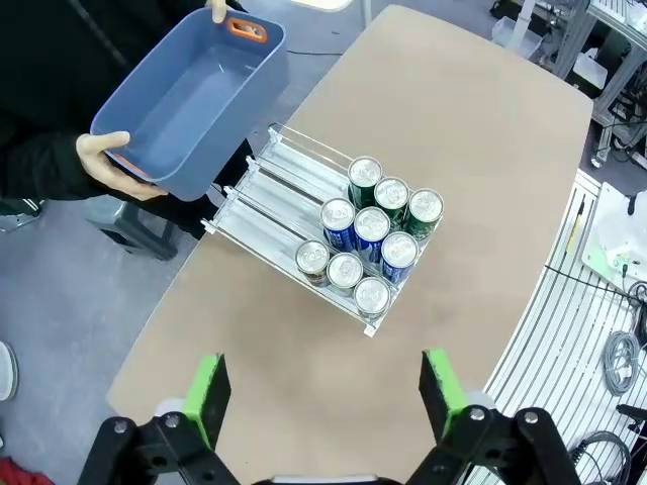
Prompt: I'm about to grab the blue aluminium can at x=371, y=221. How wide is it? Roughly is fine.
Response: 4 centimetres

Prompt: How far away from the viewer does the blue aluminium can at x=371, y=221 sit? Roughly is fine.
Response: 51 centimetres

Prompt: what is distance of the blue plastic tub to the camera
Roughly is fine.
Response: 53 centimetres

Prompt: For the log: distance between the blue aluminium can at x=371, y=221 and the blue plastic tub at x=196, y=95? Roughly is fine.
Response: 34 centimetres

